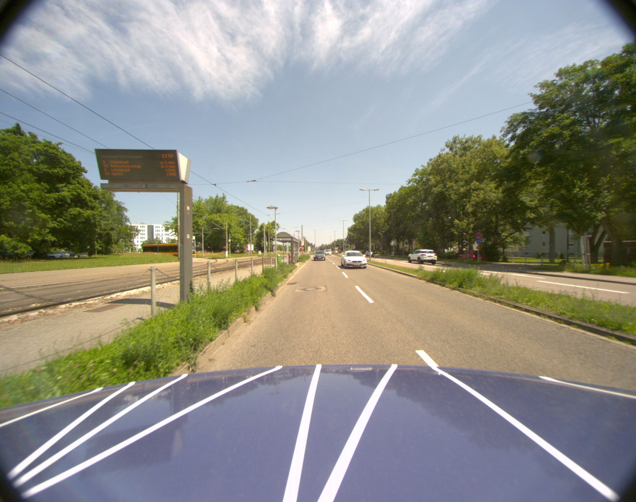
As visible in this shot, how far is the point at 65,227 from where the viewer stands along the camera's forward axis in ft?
93.7

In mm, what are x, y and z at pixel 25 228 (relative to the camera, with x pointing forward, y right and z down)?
(22069, -29000, -2500)

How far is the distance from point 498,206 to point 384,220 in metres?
36.0

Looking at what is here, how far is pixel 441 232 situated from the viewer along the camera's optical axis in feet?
128

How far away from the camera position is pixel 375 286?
9.76 metres

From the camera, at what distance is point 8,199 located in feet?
66.8

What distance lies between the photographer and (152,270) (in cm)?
1605

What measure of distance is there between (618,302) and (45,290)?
19.4 metres

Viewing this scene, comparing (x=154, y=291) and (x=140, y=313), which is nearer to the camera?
(x=140, y=313)

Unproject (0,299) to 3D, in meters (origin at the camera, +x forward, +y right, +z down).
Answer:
(7.19, -10.25, 1.48)

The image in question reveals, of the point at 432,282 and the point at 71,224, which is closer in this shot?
the point at 432,282

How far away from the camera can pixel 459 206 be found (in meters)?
31.3

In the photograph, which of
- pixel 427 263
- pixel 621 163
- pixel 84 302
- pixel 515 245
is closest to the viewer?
pixel 84 302

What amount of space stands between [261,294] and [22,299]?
7645 mm

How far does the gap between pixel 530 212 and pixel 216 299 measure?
30.2 m

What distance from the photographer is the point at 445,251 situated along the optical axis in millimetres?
39403

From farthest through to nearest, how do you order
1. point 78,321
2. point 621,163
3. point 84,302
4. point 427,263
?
point 427,263
point 621,163
point 84,302
point 78,321

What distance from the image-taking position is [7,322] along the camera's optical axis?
5.11 metres

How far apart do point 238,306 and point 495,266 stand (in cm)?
2486

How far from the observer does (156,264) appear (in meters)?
22.1

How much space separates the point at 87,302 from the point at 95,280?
6.17m

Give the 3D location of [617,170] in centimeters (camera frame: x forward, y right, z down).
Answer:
(1513, 2025, -560)

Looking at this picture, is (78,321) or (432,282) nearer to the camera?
(78,321)
